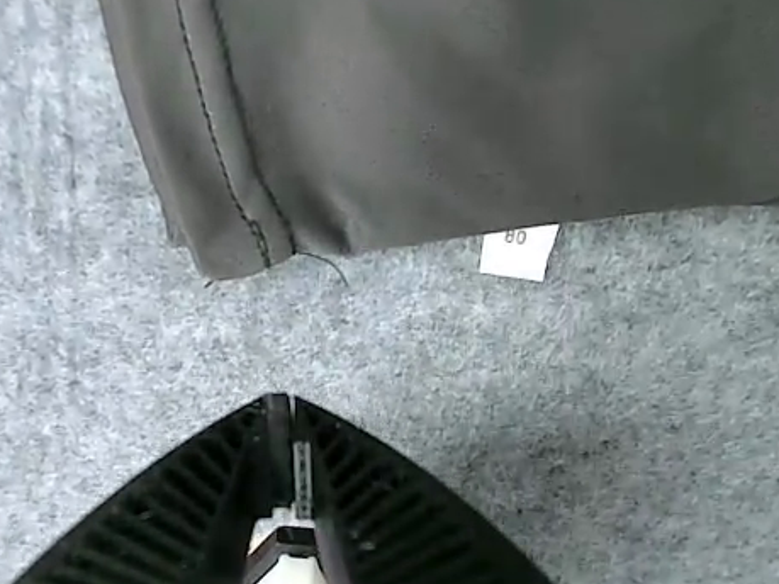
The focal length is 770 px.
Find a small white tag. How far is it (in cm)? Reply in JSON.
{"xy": [520, 250], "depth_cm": 18.0}
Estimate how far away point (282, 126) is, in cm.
16.7
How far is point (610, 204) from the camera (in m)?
0.174
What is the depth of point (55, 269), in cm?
18.3
